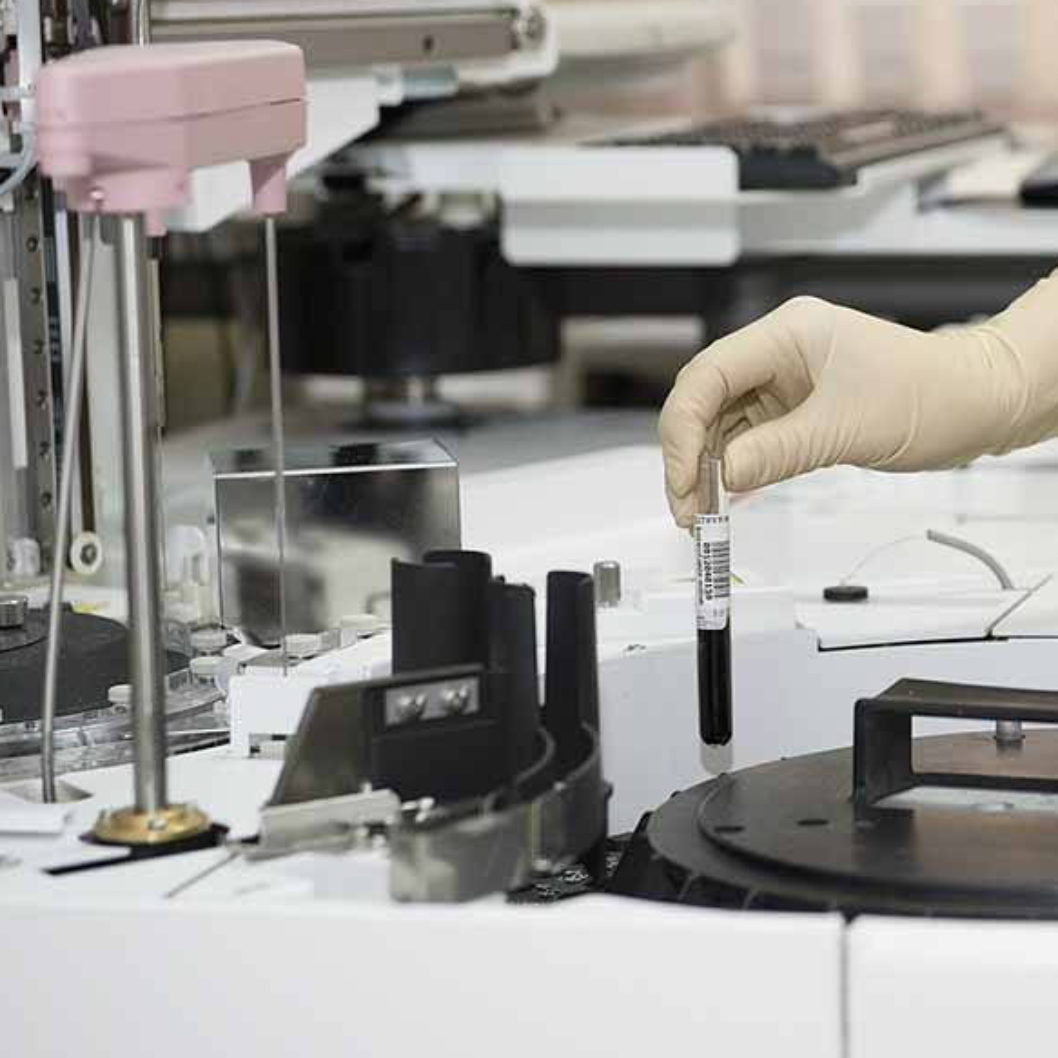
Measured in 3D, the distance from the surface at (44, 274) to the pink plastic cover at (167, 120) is 1.5 ft.
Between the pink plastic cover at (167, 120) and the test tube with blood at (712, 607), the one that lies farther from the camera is the test tube with blood.
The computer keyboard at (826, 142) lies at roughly 8.0 ft from the camera.
